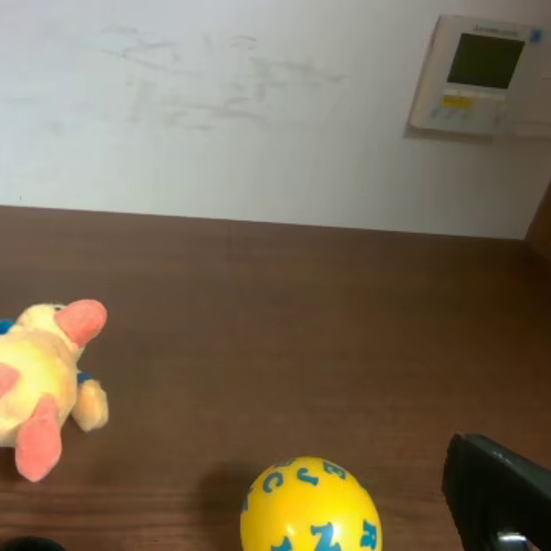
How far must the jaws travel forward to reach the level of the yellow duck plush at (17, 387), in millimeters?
143
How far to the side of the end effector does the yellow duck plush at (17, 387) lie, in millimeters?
left: 109
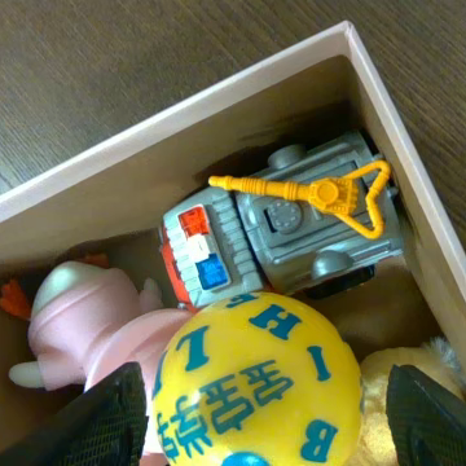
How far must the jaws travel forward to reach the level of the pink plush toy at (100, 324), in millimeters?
77
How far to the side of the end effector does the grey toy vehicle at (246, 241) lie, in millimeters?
left: 9
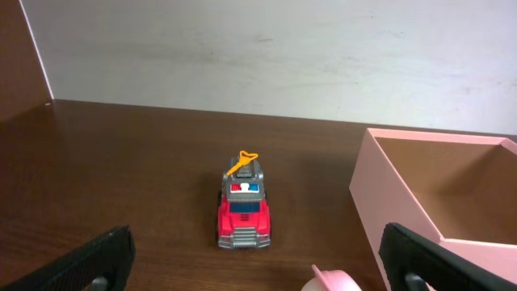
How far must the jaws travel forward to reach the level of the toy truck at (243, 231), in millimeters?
139
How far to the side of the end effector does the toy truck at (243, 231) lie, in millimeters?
left: 17
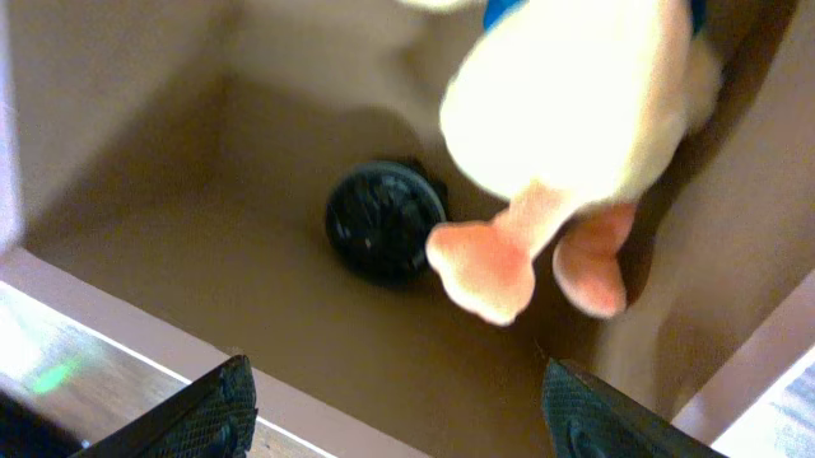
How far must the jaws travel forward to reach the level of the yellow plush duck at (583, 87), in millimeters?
36
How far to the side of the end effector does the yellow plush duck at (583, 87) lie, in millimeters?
right: 45
